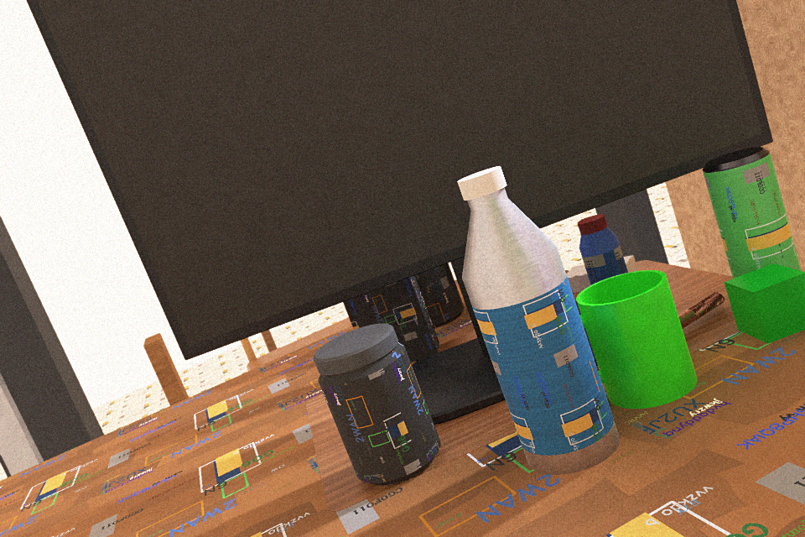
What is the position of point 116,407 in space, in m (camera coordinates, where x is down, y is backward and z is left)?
(0.902, -4.601, 1.861)

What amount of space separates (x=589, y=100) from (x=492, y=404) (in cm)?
29.6

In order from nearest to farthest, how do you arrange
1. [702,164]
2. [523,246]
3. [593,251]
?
1. [523,246]
2. [702,164]
3. [593,251]

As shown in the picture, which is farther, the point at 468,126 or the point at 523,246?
the point at 468,126

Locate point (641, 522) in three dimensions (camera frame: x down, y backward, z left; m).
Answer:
(0.143, -0.399, -0.135)

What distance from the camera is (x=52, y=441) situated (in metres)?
2.245

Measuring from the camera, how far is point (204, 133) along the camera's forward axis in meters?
0.647

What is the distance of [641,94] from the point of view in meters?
0.666

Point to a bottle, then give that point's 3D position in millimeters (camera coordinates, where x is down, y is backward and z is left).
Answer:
(533, 333), at (42, -454, -84)

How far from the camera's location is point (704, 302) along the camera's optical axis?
63.8 cm

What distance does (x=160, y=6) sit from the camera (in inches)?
24.65

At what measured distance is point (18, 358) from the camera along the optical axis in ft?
7.217

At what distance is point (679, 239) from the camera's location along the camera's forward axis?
368.2 cm

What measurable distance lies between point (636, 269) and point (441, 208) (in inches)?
11.68

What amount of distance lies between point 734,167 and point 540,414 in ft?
0.903

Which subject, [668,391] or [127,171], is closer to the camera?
[668,391]

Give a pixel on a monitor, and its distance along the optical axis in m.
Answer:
(376, 137), 0.657 m

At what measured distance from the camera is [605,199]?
2.233 ft

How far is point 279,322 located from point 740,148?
474 mm
